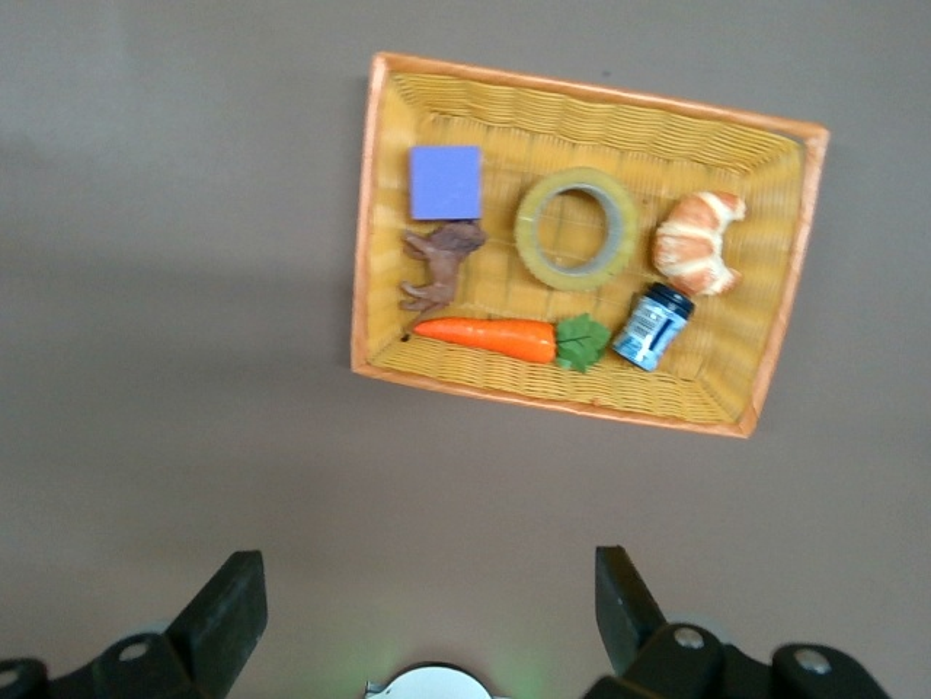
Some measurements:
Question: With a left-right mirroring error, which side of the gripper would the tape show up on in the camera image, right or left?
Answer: Left

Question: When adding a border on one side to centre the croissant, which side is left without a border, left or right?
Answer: Left

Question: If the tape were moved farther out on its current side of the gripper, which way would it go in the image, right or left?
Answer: Right

